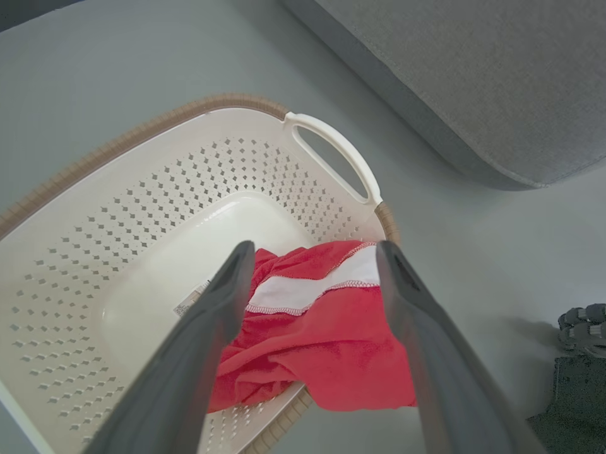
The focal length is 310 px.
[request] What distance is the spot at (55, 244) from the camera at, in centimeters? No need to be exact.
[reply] About 25 cm
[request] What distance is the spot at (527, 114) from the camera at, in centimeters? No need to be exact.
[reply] About 28 cm
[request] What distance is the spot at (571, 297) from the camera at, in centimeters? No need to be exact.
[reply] About 43 cm
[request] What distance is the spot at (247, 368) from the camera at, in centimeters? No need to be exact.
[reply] About 22 cm
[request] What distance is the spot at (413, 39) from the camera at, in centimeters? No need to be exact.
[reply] About 31 cm
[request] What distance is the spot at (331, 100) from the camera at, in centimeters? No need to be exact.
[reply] About 48 cm
